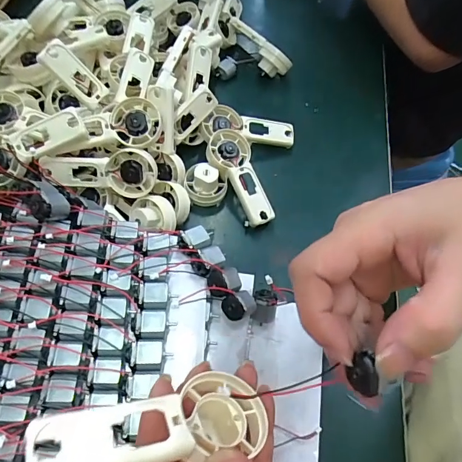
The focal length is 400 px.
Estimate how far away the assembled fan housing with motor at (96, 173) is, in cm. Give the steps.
Edges: (41, 169), (157, 169)
Real span ≈ 9.6 cm
Apparent span = 157 - 41 = 116 px
Distance from the camera = focal length × real span / apparent span = 400 × 9.6 / 116 = 33.1 cm
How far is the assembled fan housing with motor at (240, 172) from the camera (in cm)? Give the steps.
Edges: (215, 132), (272, 220)
Real span ≈ 9.6 cm
Apparent span = √((272 - 215)² + (220 - 132)²) = 105 px
Distance from the camera = focal length × real span / apparent span = 400 × 9.6 / 105 = 36.6 cm
